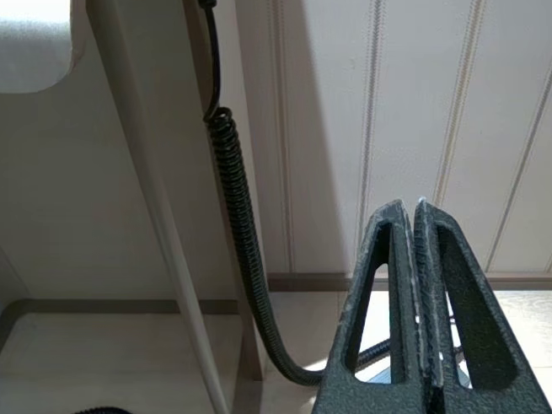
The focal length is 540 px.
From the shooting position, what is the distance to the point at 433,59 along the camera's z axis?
0.702 metres

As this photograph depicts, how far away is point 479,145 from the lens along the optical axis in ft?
2.643

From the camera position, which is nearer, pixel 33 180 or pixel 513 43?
pixel 513 43

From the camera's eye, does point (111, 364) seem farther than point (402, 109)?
Yes

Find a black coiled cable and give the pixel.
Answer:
(236, 211)

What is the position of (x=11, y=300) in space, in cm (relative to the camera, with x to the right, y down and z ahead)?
(-49.1, 17.8, 110.1)

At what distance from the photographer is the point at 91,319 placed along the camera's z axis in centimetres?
107.0

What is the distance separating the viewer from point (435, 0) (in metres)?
0.645

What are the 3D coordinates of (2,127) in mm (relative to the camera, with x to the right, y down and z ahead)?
(-372, -109, 825)

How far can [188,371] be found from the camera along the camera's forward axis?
0.983 metres

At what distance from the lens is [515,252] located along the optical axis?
3.227 feet

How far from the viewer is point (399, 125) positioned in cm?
78.4

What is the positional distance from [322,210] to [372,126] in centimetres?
19.7

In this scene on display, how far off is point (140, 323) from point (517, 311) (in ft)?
2.363

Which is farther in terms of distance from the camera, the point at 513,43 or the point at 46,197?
the point at 46,197

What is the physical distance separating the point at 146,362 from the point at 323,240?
1.250ft

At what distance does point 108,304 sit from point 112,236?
0.643ft

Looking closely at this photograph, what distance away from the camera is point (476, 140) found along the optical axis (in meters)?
0.801
